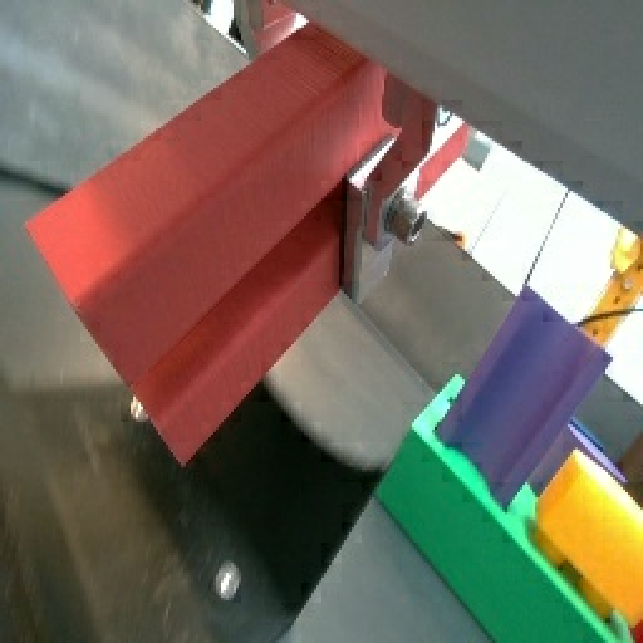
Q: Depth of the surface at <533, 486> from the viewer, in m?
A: The depth is 0.330 metres.
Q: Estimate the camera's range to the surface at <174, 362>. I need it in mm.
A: It's roughly 108 millimetres from the lens.
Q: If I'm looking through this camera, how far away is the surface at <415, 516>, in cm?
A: The surface at <415, 516> sits about 27.0 centimetres away.
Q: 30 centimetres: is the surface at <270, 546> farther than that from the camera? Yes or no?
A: No
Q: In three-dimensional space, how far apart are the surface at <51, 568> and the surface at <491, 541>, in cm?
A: Just about 23.7 centimetres.
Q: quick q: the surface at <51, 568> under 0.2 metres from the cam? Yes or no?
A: Yes
